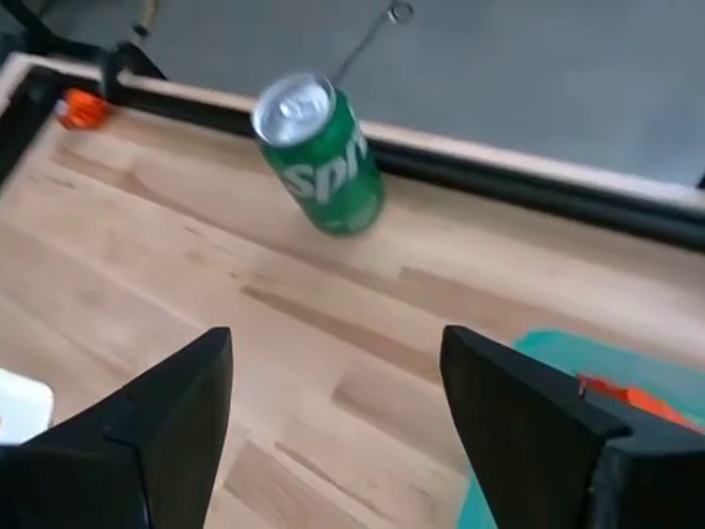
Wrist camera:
Question: would the orange candy at 81,109 be more than 1.2 inches across
Return a boolean.
Answer: True

